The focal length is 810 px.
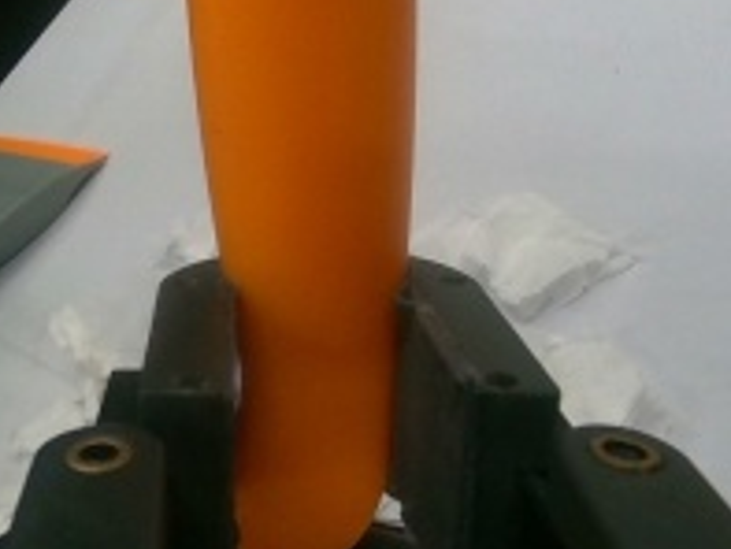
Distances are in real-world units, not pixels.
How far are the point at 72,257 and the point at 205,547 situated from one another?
0.38 meters

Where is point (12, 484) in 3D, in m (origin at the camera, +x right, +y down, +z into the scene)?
(-0.156, 0.093, 0.336)

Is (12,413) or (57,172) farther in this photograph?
(57,172)

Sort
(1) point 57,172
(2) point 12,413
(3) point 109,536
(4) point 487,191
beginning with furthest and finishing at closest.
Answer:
(1) point 57,172 > (2) point 12,413 > (4) point 487,191 > (3) point 109,536

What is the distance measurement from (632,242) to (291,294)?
205 mm

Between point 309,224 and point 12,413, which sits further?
point 12,413

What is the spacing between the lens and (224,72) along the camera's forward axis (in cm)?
8.5

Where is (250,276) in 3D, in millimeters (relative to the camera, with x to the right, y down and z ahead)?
(-13, 0, 91)

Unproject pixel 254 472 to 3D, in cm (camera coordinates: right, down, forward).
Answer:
(-1.4, 2.4, 9.6)

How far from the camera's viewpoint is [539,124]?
1.060 ft

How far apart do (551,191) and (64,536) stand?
26.2 centimetres

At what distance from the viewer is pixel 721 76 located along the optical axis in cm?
29.9

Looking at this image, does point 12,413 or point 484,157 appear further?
point 12,413

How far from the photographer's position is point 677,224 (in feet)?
0.89

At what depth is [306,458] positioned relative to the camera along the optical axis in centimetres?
9.6

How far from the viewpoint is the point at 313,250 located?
89mm

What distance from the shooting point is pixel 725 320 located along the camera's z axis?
0.803 ft

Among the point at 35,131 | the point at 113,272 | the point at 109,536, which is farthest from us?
the point at 35,131

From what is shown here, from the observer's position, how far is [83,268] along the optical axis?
1.349 feet

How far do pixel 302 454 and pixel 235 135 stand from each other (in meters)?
0.04

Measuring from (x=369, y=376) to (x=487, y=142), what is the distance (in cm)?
24.5

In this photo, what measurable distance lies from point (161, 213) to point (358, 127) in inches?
13.29

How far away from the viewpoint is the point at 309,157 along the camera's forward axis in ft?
0.28
